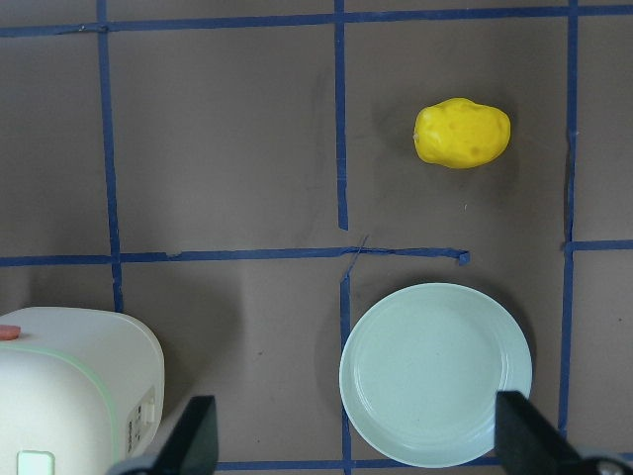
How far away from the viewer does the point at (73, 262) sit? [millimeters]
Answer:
492 millimetres.
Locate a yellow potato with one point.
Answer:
(463, 134)
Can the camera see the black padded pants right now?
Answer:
No.
